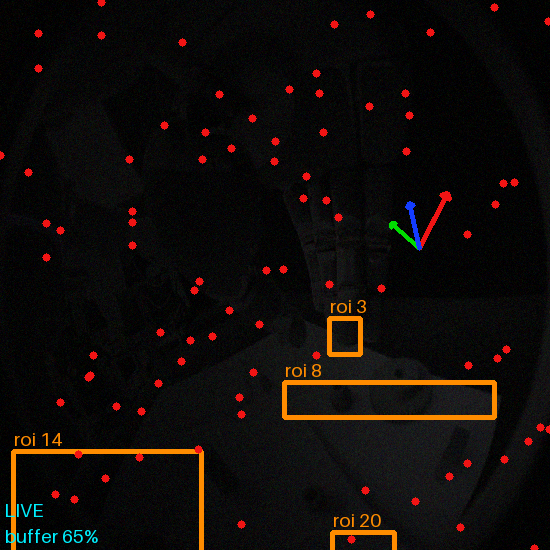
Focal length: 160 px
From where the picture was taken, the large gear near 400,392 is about 8.9 centimeters away.
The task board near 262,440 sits 11.9 centimeters from the camera.
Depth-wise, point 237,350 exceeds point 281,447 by 25.1 centimeters.
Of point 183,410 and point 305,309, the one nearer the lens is point 183,410.
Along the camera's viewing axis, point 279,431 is 12.4 centimeters out.
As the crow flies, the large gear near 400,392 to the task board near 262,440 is 13.0 centimeters.
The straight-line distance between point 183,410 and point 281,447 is 18.3 centimeters.
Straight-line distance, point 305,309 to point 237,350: 19.7 centimeters.
